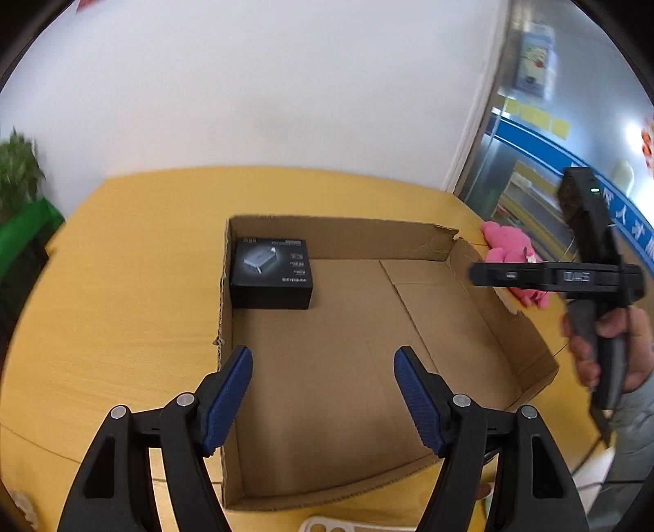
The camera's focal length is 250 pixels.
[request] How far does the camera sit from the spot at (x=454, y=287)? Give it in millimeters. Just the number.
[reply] 447
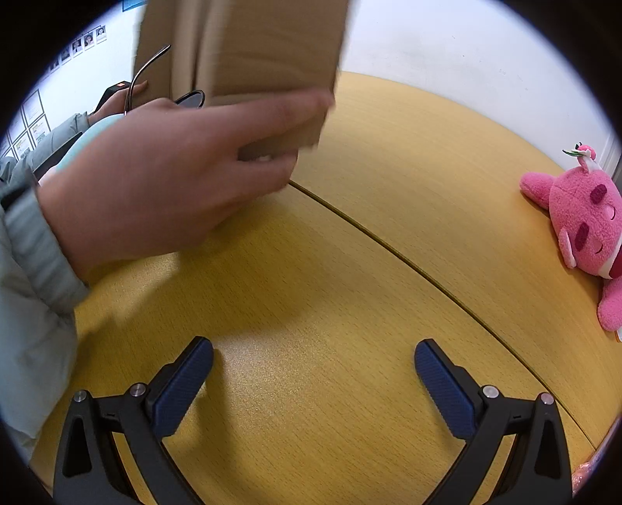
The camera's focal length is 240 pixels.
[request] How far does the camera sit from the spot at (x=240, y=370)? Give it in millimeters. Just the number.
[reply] 107
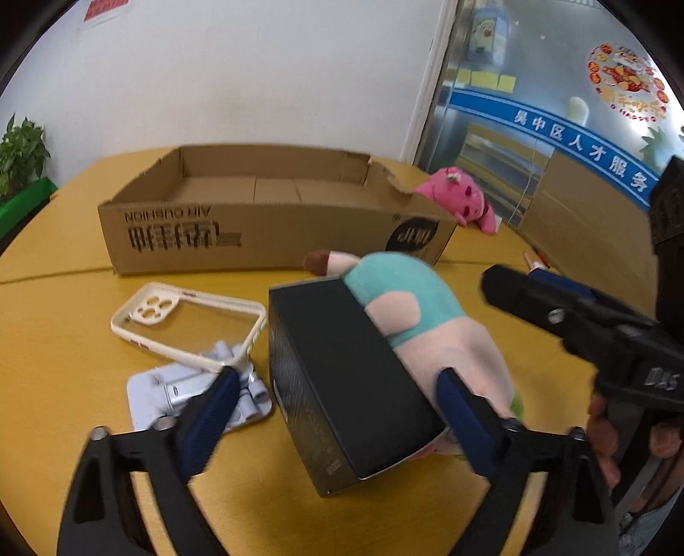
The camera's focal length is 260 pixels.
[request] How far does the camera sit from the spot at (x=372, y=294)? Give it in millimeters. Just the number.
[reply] 181
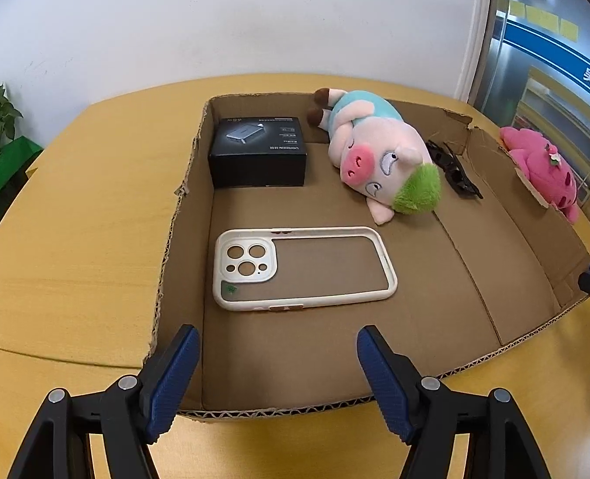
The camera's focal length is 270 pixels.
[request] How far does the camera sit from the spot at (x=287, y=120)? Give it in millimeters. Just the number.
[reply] 325
